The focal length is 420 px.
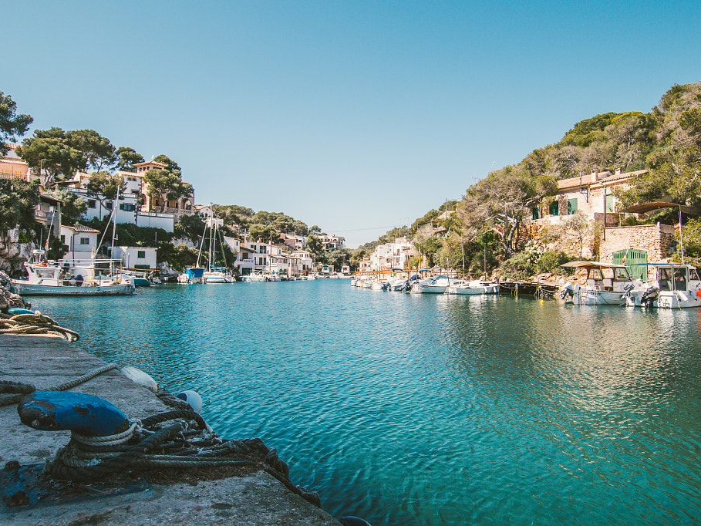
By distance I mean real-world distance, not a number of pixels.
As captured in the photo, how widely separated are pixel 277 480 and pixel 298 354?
11.0 m

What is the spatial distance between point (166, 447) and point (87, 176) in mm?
70715

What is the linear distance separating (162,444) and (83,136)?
242 feet

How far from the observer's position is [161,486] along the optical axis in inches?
122

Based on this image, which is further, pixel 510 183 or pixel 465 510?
pixel 510 183

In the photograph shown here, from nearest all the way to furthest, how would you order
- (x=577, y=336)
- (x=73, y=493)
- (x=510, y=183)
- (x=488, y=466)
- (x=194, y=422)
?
(x=73, y=493) → (x=194, y=422) → (x=488, y=466) → (x=577, y=336) → (x=510, y=183)

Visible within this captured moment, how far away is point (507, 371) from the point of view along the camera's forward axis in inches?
462

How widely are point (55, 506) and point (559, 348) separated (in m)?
15.3

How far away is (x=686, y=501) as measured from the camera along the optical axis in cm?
540

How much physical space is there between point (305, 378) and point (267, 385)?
1.13m

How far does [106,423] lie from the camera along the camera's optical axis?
3010 millimetres

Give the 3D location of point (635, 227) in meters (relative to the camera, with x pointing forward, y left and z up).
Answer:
(36.04, -24.59, 3.08)

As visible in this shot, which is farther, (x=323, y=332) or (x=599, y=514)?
(x=323, y=332)

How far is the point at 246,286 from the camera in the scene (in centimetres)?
6477

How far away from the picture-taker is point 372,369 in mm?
12214

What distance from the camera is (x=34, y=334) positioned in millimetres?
9476

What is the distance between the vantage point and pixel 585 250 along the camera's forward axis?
40869 millimetres

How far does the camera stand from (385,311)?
98.9ft

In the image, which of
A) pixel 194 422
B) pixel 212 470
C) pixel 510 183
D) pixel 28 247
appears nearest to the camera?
pixel 212 470

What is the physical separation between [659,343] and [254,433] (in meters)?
15.7

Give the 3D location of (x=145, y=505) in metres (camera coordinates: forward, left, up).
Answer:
(2.79, 1.38, -1.63)

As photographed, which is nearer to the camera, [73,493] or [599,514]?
[73,493]

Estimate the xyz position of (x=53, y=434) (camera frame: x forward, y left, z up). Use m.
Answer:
(3.90, 2.79, -1.62)
